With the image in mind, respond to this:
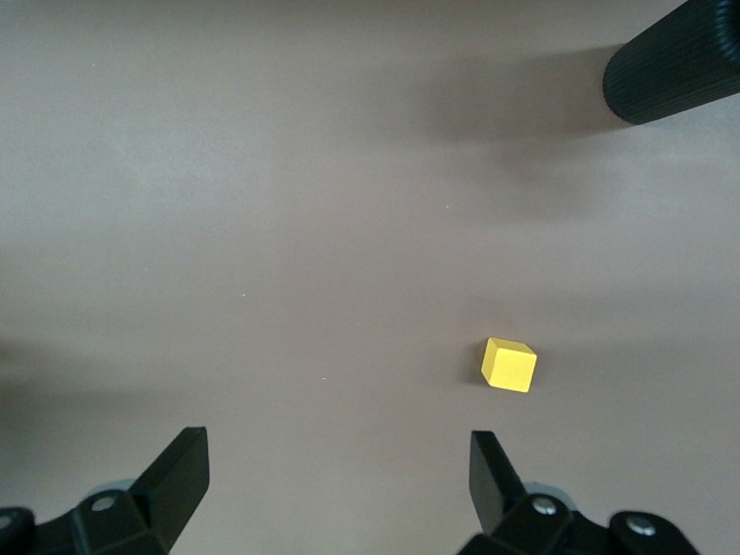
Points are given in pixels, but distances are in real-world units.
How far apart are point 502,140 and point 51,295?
0.614m

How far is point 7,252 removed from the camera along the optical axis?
0.578m

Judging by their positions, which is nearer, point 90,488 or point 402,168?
point 402,168

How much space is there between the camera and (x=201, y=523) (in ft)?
2.073

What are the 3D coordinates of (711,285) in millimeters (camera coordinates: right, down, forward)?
(429, 7, 561)

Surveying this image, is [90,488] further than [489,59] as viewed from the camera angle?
Yes

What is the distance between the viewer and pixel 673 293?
0.564 m

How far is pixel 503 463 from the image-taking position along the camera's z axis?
0.402 feet

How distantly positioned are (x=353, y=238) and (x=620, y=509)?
1.709 feet

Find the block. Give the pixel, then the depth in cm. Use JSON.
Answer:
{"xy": [509, 365], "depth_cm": 53.5}

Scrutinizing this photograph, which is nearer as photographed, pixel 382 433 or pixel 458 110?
pixel 458 110

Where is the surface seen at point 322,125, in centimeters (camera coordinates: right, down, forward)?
(-6.2, -18.7, 54.4)

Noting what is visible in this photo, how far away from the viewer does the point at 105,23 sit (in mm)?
532

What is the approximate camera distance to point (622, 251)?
558 mm

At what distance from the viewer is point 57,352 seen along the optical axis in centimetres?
59.8

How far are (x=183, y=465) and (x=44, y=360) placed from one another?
614 mm

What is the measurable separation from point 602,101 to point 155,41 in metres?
0.542

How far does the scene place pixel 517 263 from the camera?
1.848ft
